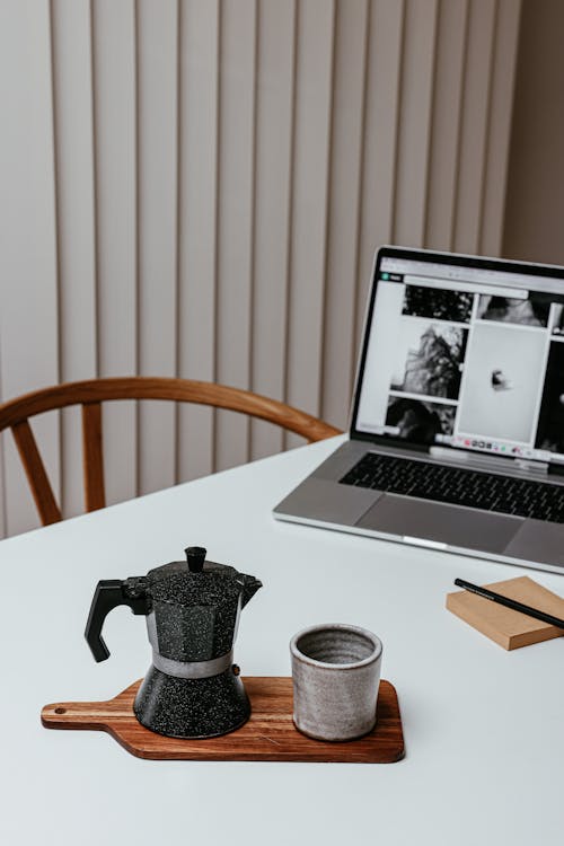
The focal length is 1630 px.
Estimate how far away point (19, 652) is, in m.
1.521
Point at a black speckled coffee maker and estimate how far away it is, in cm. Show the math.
Location: (183, 643)
Opposite edges: (167, 564), (203, 736)
Apparent size = sqrt((203 - 167)**2 + (736 - 564)**2) = 176 px
True size ~ 14.8 cm
Distance = focal length * true size / apparent size = 1630 * 14.8 / 176 = 137.1 cm
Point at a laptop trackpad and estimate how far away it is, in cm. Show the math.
Location: (441, 523)
Opposite edges: (366, 513), (514, 534)
Apparent size = sqrt((514 - 366)**2 + (534 - 513)**2) = 149 px
True size ~ 17.0 cm
Distance = focal length * true size / apparent size = 1630 * 17.0 / 149 = 186.0 cm
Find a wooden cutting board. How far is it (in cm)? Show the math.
Location: (244, 740)
Opposite edges: (41, 716), (403, 737)
Apparent size = sqrt((403 - 41)**2 + (737 - 716)**2) = 363 px
True size ~ 30.8 cm
Distance = focal length * true size / apparent size = 1630 * 30.8 / 363 = 138.3 cm
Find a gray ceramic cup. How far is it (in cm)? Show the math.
Location: (335, 680)
Opposite edges: (333, 739), (337, 623)
Apparent size = sqrt((337 - 333)**2 + (739 - 623)**2) = 116 px
True size ~ 9.8 cm
Distance = focal length * true size / apparent size = 1630 * 9.8 / 116 = 137.7 cm
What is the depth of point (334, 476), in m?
2.012
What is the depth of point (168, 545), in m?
1.797
